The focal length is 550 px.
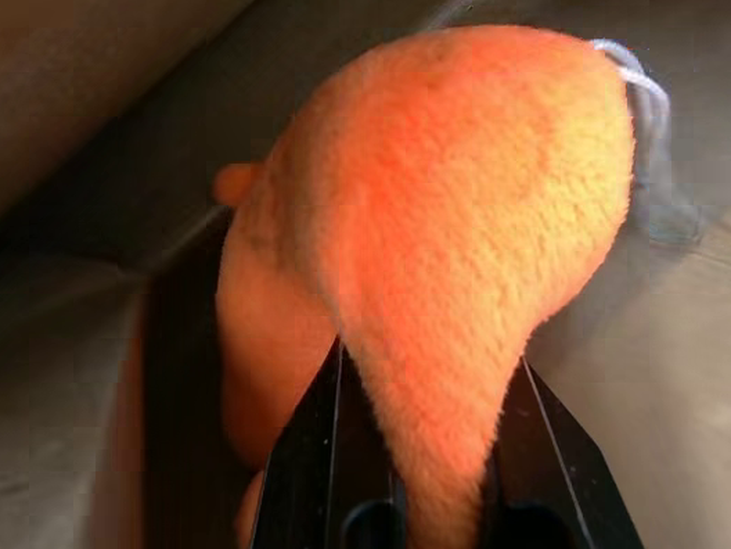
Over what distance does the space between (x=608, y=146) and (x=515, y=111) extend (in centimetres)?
1.3

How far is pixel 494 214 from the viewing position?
0.062 meters

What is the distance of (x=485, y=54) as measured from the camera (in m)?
0.071

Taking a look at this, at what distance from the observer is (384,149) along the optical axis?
2.61 inches

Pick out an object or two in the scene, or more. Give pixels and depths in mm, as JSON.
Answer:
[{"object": "orange plush toy", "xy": [425, 259], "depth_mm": 62}]

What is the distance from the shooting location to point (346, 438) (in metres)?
0.064

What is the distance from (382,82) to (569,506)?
5.6 cm

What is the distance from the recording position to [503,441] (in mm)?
62

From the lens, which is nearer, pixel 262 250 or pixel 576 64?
pixel 576 64

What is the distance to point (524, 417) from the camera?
65 mm

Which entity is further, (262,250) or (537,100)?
(262,250)

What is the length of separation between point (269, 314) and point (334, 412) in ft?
0.177

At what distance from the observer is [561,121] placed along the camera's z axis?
6.6 cm

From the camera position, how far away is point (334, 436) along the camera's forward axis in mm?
64

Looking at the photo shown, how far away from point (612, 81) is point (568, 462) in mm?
51

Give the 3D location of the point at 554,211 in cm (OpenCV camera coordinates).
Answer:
(2.2, -0.7, 6.4)

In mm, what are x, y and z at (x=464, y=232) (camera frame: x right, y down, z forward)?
(11, -5, 62)
